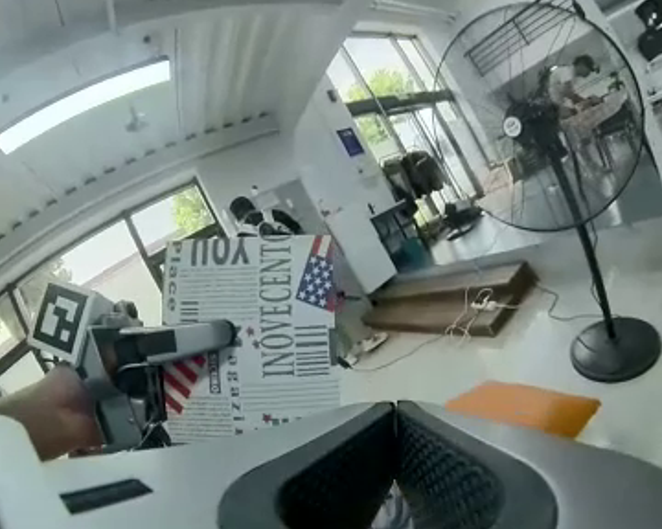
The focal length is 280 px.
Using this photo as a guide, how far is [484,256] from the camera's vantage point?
2.11 meters

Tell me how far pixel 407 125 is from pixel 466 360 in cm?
505.3

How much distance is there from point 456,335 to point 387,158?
351.7 centimetres

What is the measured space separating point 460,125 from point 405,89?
5.59 metres

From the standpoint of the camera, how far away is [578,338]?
3.238ft

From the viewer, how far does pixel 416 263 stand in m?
3.31

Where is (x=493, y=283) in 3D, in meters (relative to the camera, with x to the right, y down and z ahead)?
(1.160, 0.142, 1.764)

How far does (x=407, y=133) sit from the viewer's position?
508.4 centimetres

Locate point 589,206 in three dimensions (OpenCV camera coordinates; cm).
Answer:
(83.1, -19.8, 65.2)

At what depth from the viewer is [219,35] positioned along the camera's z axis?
73.97 inches

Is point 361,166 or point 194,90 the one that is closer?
point 194,90

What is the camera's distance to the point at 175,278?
27.5cm

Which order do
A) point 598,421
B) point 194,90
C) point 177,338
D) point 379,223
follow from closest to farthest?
1. point 177,338
2. point 598,421
3. point 194,90
4. point 379,223

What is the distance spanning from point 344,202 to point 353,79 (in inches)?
109.53

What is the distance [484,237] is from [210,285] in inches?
114.53

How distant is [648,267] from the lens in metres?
0.99

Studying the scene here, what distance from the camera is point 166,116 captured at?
99.15 inches

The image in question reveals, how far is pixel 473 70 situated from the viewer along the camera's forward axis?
2.520ft

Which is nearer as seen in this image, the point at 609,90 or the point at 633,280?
the point at 609,90

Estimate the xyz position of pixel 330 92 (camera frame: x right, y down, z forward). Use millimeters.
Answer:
(-107, -2757, 4104)

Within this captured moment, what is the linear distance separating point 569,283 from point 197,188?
13.276 ft

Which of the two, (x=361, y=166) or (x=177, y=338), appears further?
(x=361, y=166)

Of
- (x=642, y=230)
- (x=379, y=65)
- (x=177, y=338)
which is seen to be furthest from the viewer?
(x=379, y=65)
